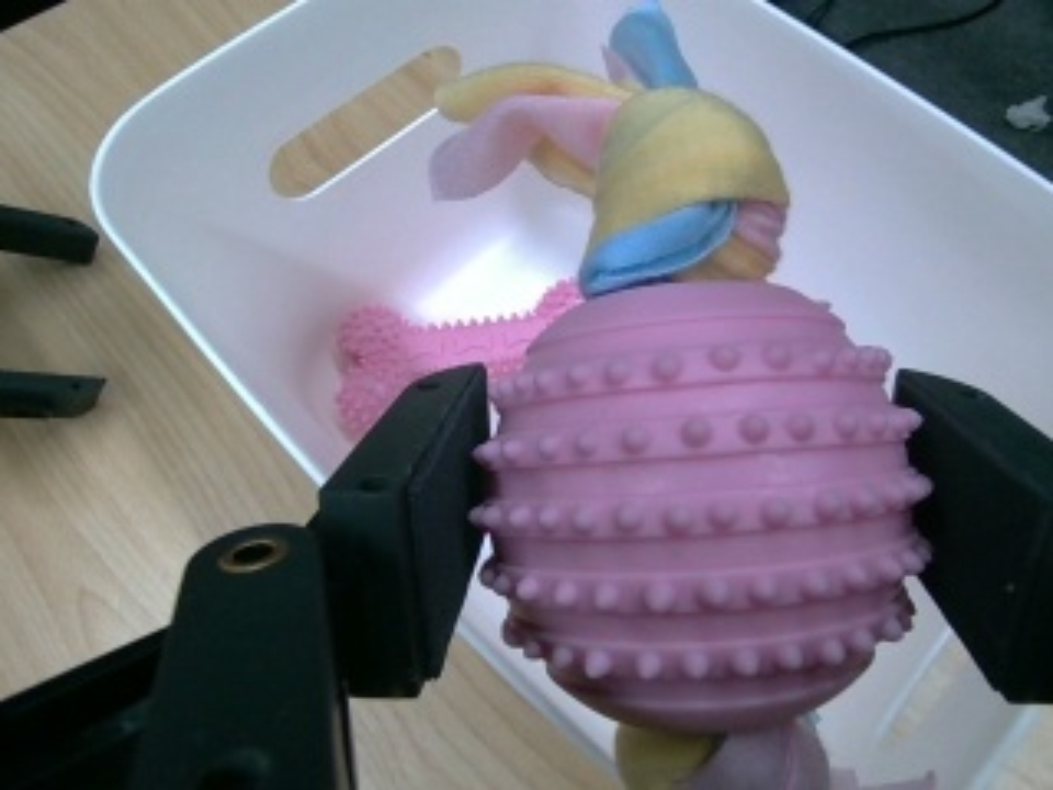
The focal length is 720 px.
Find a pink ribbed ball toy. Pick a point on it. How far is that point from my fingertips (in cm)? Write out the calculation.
Where the fingertips would meet: pixel (687, 436), depth ≈ 11.2 cm
Pink ribbed ball toy: pixel (705, 488), depth ≈ 7.2 cm
Forward = object depth − fingertip depth = 7.2 − 11.2 = -4.0 cm
Right of the fingertips ≈ -0.1 cm
Down from the fingertips ≈ 0.3 cm
Total distance = √(forward² + right² + down²) = √((-4.0)² + (-0.1)² + 0.3²) = 4.0 cm
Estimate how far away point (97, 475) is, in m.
0.30
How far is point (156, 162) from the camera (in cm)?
20.3
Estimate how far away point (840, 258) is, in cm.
26.5
